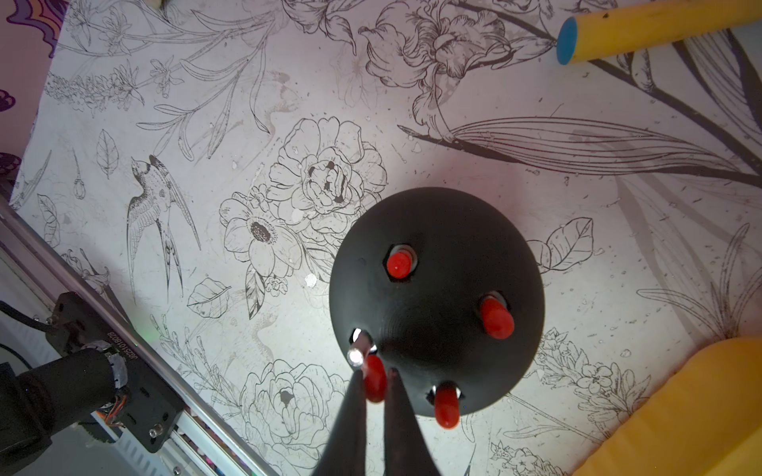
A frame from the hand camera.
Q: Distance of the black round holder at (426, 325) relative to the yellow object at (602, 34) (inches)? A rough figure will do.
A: 8 inches.
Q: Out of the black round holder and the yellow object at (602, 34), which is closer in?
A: The black round holder.
